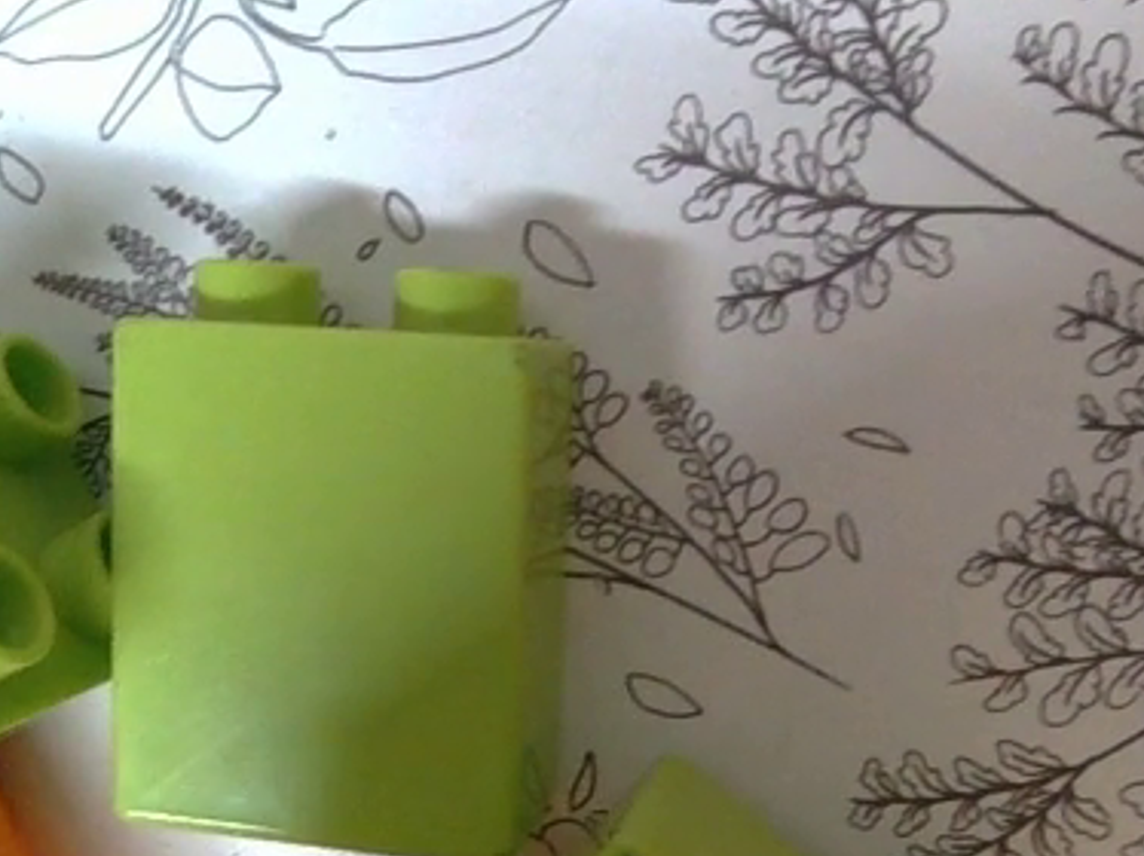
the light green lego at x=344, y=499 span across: 3.2 cm
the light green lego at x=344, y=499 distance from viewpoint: 8.3 cm
